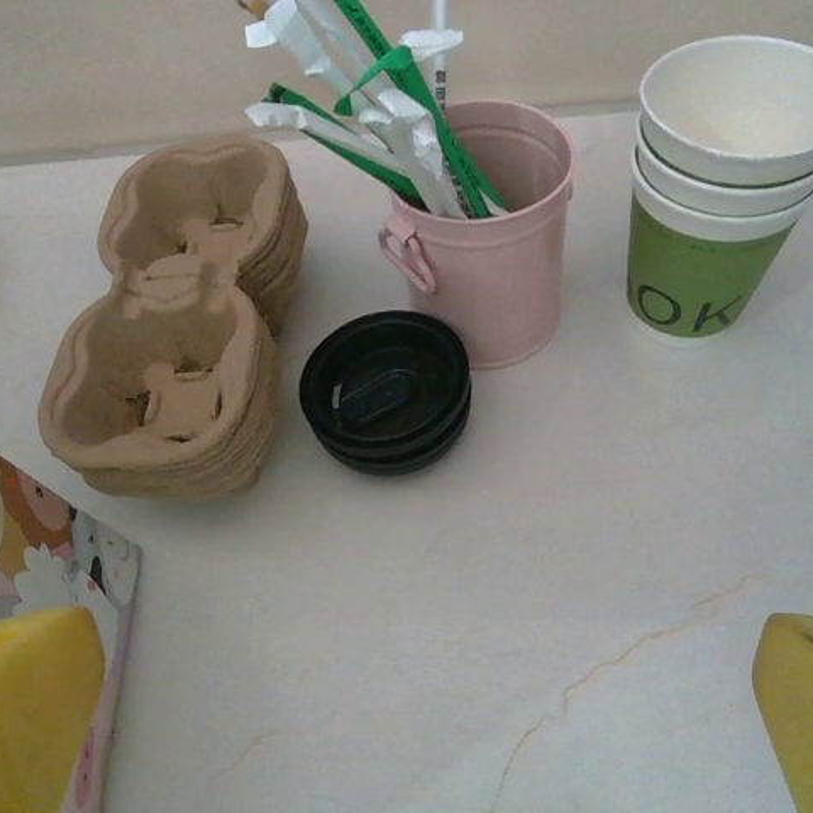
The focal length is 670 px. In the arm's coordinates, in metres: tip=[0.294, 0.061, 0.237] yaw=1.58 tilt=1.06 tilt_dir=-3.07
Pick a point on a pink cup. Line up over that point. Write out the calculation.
Pink cup: at (485, 275)
Spot straight below the gripper: (482, 781)
Error right in the picture ≈ 0.013 m
Error up in the picture ≈ 0.214 m
Picture right, in the arm's axes = (cos(yaw), sin(yaw)) = (cos(1.58), sin(1.58)) = (-0.009, 1.000)
Picture up, in the arm's axes = (-sin(yaw), cos(yaw)) = (-1.000, -0.009)
Move = error right × picture right + error up × picture up = 0.013 × (-0.009, 1.000) + 0.214 × (-1.000, -0.009) = (-0.214, 0.011) m
Target = tip + move = (0.294, 0.061) + (-0.214, 0.011) = (0.080, 0.072) m
Length of the move = √((-0.214)² + 0.011²) = 0.214 m
Lined up before the move (within 0.02 m)? 0.214 ≥ 0.02, so no
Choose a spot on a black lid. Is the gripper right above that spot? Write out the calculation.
Black lid: at (383, 385)
Spot straight below the gripper: (482, 781)
Error right in the picture ≈ -0.045 m
Error up in the picture ≈ 0.187 m
Picture right, in the arm's axes = (cos(yaw), sin(yaw)) = (cos(1.58), sin(1.58)) = (-0.009, 1.000)
Picture up, in the arm's axes = (-sin(yaw), cos(yaw)) = (-1.000, -0.009)
Move = error right × picture right + error up × picture up = -0.045 × (-0.009, 1.000) + 0.187 × (-1.000, -0.009) = (-0.187, -0.047) m
Target = tip + move = (0.294, 0.061) + (-0.187, -0.047) = (0.107, 0.014) m
Length of the move = √((-0.187)² + (-0.047)²) = 0.193 m
Lined up (within 0.02 m)? 0.193 ≥ 0.02, so no
